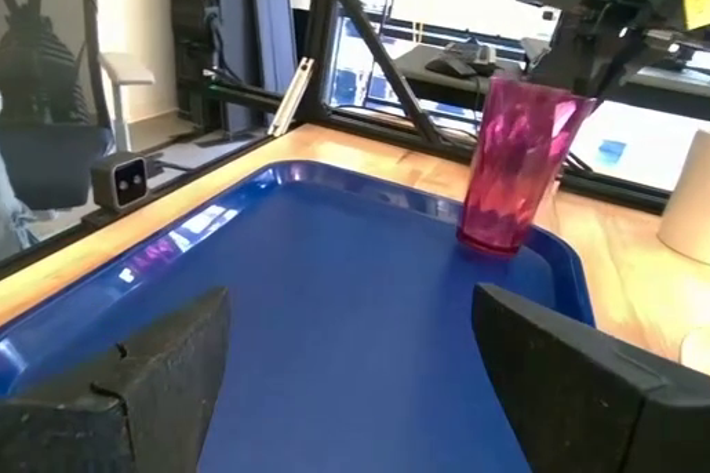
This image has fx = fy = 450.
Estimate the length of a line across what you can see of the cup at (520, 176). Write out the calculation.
Physical size: about 17.0 cm
Opposite edges: (500, 253), (545, 85)
Apparent size = sqrt((545 - 500)^2 + (253 - 85)^2) = 174 px
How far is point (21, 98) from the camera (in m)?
1.26
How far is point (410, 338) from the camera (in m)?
0.35
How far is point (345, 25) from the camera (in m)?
0.74
